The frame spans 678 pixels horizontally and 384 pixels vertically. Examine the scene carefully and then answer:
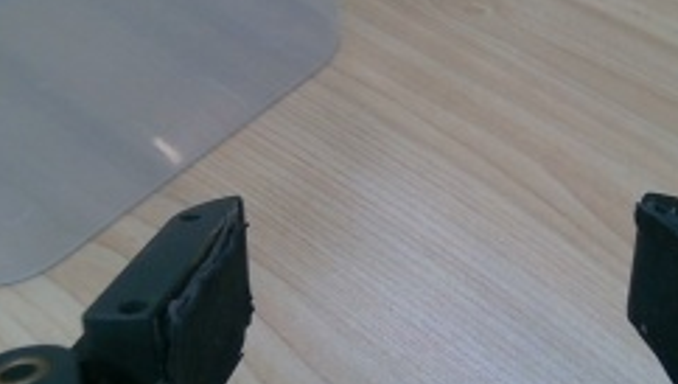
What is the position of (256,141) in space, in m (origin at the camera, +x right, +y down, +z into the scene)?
(-0.030, -0.019, 0.229)

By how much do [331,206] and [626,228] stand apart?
10.1cm

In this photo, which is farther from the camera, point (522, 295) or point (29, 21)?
point (522, 295)

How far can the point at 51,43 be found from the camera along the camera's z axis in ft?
0.528

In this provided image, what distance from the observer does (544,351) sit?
0.176 meters

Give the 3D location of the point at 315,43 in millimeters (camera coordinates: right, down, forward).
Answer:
(-9, -58, 239)

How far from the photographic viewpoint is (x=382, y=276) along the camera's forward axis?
193 millimetres

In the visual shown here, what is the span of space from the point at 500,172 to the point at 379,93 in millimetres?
59

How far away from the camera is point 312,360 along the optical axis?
0.583ft

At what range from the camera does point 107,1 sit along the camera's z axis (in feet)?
0.542

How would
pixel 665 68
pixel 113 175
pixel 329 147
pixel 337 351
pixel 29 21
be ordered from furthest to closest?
pixel 665 68
pixel 329 147
pixel 113 175
pixel 337 351
pixel 29 21

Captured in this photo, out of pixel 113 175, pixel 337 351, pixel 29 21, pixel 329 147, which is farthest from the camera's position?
pixel 329 147

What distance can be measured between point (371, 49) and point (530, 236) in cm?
10.9

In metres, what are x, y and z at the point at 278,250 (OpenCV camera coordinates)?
(-0.019, 0.019, 0.200)

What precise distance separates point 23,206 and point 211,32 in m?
0.076

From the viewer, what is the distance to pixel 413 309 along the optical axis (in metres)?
0.186

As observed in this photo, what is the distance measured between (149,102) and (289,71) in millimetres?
61

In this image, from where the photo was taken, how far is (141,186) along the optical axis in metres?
0.211

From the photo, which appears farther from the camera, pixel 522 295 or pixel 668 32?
pixel 668 32

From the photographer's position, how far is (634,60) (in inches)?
9.92

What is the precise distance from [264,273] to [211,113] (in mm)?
61

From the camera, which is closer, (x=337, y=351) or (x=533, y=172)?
(x=337, y=351)

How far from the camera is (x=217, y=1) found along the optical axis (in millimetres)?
193
